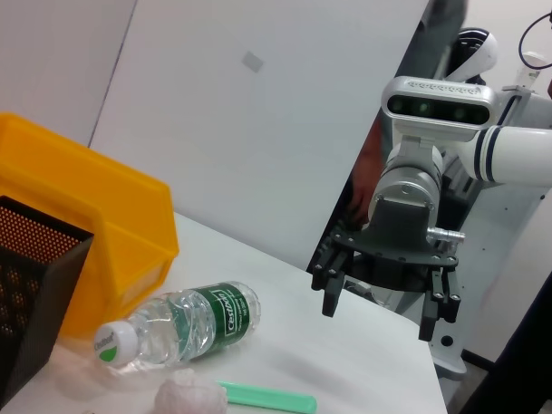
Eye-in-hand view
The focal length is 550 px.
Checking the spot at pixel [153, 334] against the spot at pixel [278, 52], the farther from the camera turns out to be the spot at pixel [278, 52].
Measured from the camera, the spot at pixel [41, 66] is 0.677 meters away.
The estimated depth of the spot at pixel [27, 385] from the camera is 0.383 meters.
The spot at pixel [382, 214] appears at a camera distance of 0.476 meters.
